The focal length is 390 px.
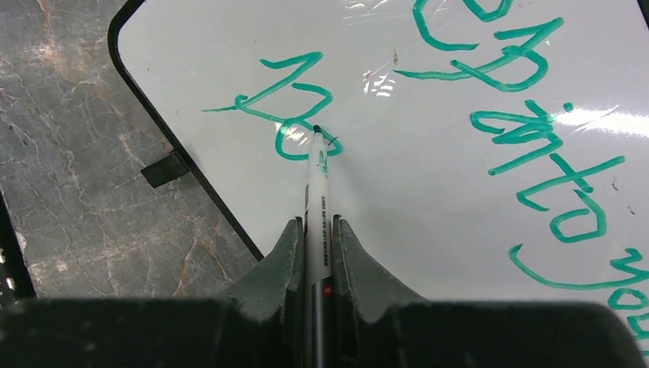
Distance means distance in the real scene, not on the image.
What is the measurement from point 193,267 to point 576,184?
21.4cm

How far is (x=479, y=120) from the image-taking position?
0.159 metres

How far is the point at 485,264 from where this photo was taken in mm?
187

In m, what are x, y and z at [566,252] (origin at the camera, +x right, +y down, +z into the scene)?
(0.107, 0.030, 0.172)

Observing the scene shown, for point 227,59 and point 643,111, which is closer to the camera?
point 643,111

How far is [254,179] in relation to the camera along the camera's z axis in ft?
0.684

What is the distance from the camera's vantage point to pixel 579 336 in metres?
0.033

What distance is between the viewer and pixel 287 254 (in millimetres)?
107

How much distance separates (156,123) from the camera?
0.709ft

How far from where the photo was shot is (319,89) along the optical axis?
6.87 inches

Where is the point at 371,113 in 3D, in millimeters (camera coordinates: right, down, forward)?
(21, -31, 172)

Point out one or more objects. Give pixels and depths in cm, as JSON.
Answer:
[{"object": "white marker", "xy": [317, 182], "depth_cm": 15.6}]

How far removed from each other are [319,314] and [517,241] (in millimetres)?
115

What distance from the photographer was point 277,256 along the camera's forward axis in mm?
105

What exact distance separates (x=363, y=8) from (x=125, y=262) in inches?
7.85

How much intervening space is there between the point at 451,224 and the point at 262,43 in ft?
0.393

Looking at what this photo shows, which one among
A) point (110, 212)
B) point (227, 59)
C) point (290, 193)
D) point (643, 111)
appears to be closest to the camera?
point (643, 111)
